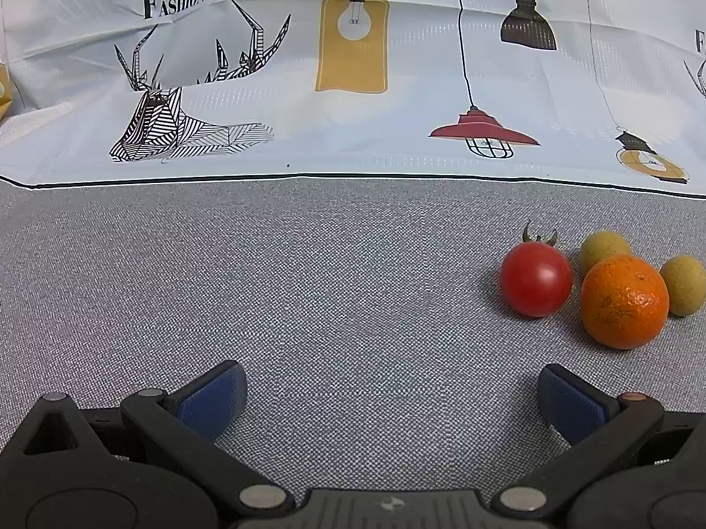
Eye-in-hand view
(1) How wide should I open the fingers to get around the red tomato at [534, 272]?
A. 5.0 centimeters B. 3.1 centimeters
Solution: B
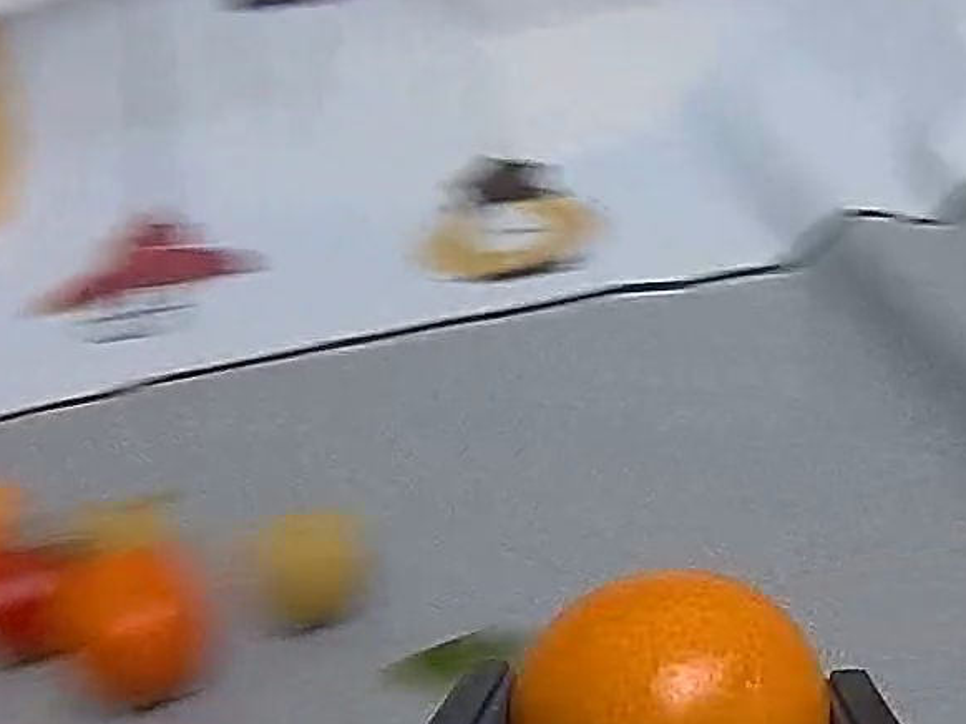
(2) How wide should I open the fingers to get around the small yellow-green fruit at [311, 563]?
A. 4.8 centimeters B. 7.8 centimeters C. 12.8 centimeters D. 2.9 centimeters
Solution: D
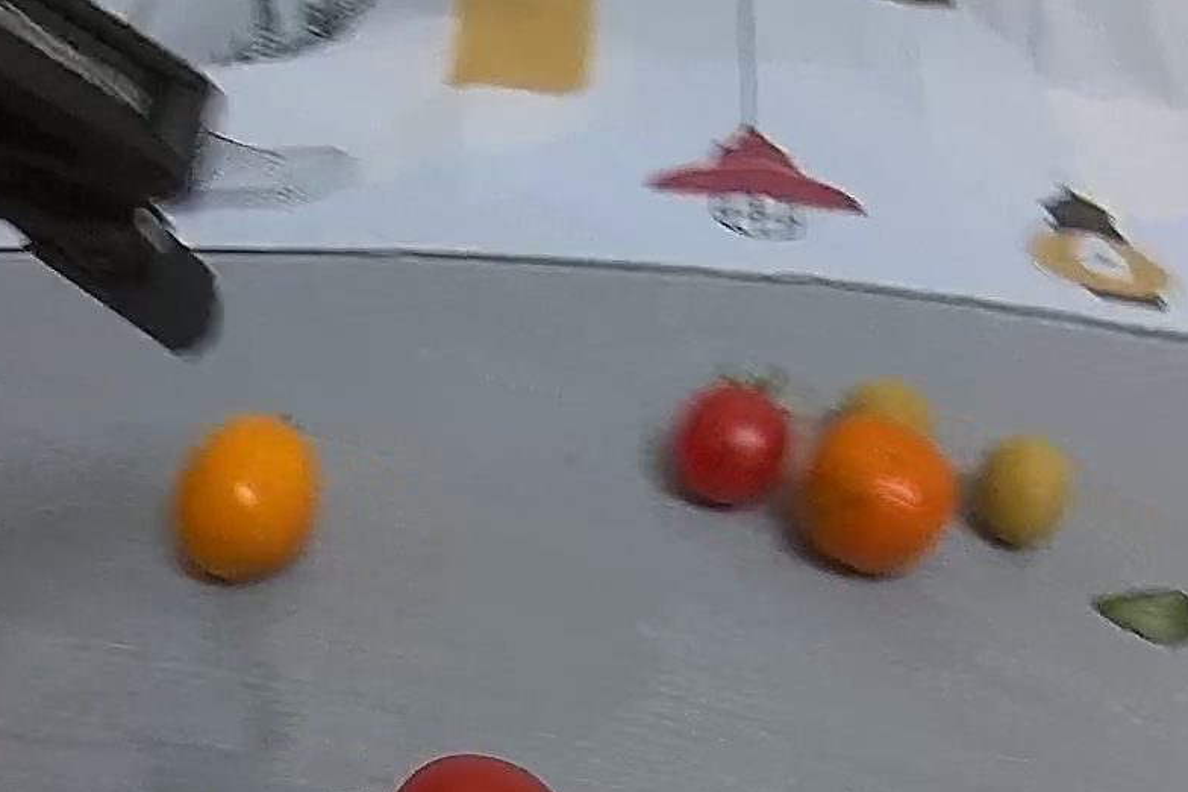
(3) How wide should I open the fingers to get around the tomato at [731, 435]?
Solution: 3.1 centimeters
